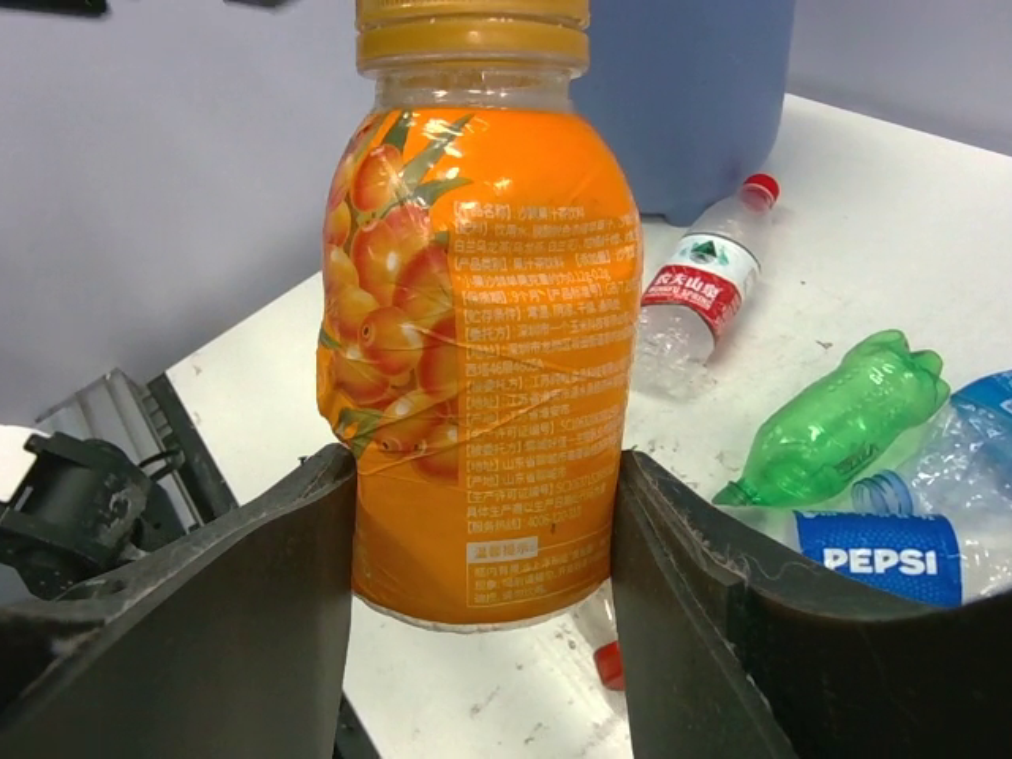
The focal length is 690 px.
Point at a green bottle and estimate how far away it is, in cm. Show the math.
Location: (821, 438)
Opposite edges: (798, 395), (861, 470)
Size in the image = sqrt((861 - 798)^2 + (470 - 395)^2) = 98 px
Real size ≈ 5.7 cm
Distance from the camera = focal length * real size / size in the image = 690 * 5.7 / 98 = 40.1 cm
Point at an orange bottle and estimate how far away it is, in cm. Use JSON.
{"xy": [481, 261], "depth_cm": 10.1}
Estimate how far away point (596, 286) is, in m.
0.108
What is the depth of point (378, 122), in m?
0.109
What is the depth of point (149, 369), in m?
0.728
